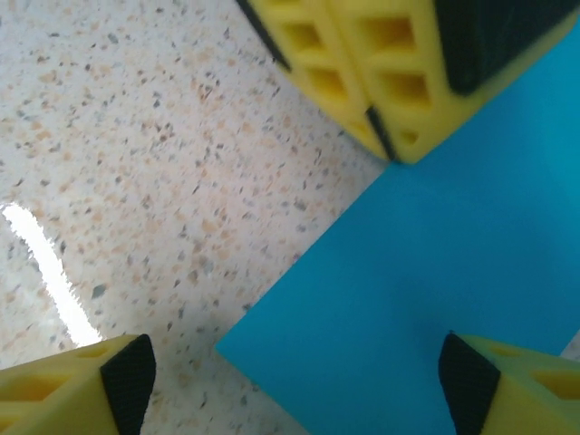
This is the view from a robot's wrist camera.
Operator: how should u move the fingers to reach the teal paper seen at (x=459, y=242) (side, height, depth)
[A] left by 6.1 cm, up by 0.7 cm, forward by 4.7 cm [B] right by 6.1 cm, up by 0.7 cm, forward by 4.7 cm
Robot: [B] right by 6.1 cm, up by 0.7 cm, forward by 4.7 cm
